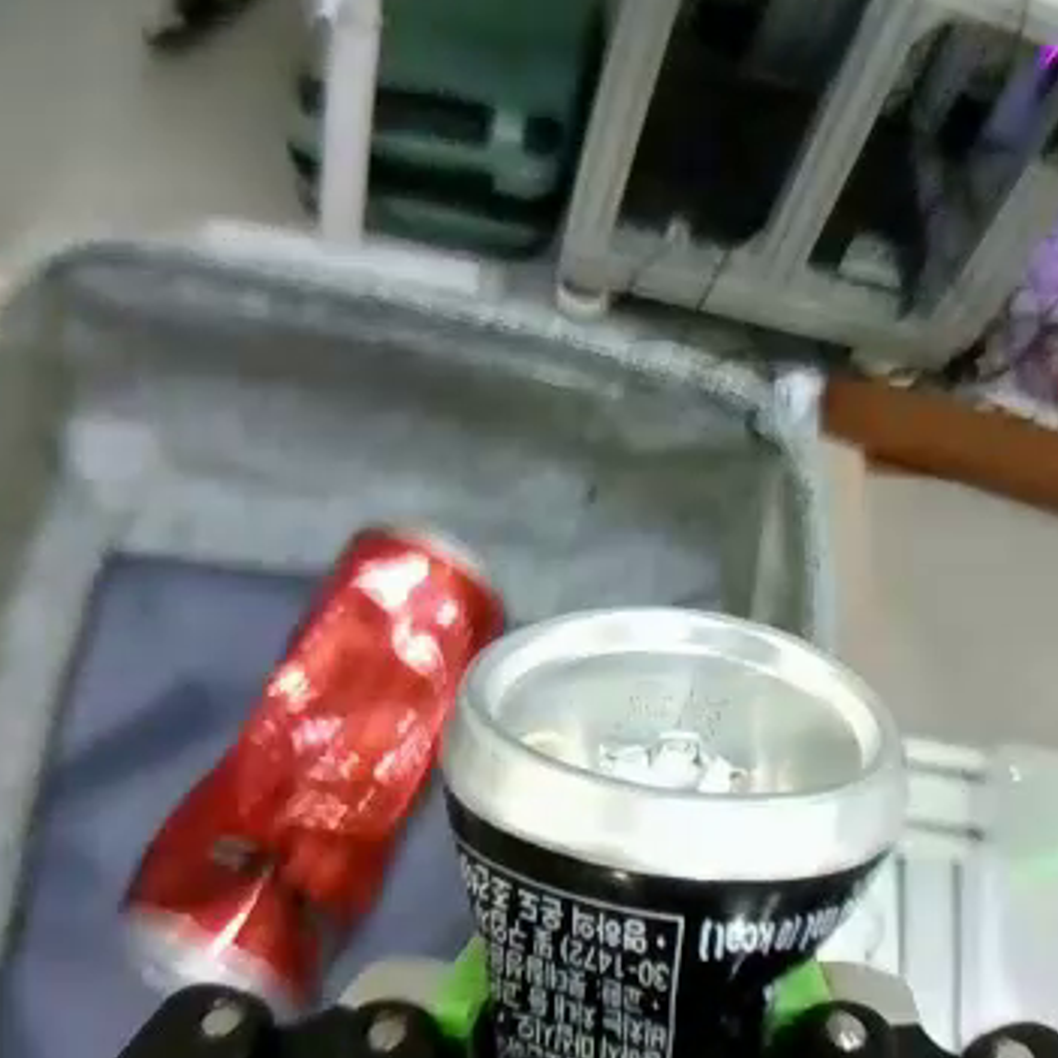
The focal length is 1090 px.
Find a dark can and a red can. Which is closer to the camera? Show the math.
Dark can: pixel (667, 866), depth ~ 9.3 cm
Red can: pixel (308, 776), depth ~ 25.8 cm
Comparison: 9.3 < 25.8
Closer: dark can
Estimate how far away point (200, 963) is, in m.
0.23
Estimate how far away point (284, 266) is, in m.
0.26
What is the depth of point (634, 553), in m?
0.34
